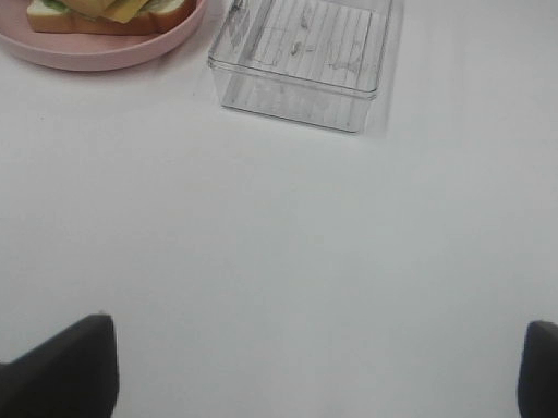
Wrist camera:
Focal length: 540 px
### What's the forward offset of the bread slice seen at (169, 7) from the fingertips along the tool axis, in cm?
41.1

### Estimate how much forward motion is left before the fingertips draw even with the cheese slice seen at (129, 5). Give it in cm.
39.8

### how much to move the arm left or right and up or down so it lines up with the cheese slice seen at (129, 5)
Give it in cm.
left by 15.6, up by 7.2

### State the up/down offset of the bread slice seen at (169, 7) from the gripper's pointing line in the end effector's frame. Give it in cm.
up by 7.2

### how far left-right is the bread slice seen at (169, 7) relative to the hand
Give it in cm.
left by 12.5

